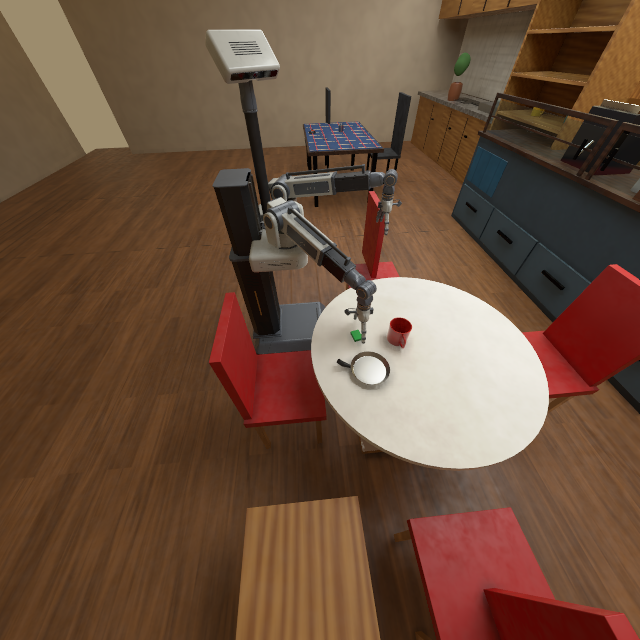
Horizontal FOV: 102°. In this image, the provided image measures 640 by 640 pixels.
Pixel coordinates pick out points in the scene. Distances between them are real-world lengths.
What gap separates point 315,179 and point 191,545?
1958mm

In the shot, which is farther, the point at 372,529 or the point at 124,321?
the point at 124,321

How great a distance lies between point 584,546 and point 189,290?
3.31m

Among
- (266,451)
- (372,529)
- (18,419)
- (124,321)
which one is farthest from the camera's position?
(124,321)

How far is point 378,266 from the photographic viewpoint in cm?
205.0

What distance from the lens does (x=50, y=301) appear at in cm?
256.4

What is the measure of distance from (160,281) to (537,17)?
4543 millimetres

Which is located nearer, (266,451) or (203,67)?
(266,451)

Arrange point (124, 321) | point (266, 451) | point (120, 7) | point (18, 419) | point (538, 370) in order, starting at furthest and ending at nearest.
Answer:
point (120, 7), point (124, 321), point (18, 419), point (266, 451), point (538, 370)

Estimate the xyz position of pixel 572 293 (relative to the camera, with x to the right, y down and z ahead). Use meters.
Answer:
(2.008, -0.211, 2.034)

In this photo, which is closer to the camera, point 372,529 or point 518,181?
point 372,529

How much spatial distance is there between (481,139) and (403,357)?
318.9 centimetres

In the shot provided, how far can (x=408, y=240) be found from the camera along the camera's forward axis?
320.6 cm

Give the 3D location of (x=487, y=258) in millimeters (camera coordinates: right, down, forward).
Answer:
(1908, -700, 2913)

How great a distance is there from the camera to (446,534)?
935mm

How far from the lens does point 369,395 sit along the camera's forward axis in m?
1.05

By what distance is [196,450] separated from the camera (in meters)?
1.59

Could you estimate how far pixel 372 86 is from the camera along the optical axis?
5.54 metres

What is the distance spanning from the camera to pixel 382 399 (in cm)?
103.9

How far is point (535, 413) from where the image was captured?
988 millimetres

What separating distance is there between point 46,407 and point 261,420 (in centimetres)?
175.1

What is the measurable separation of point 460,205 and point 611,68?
4.935 feet

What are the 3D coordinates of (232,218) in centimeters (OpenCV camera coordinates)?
(-42.2, -48.9, 123.3)
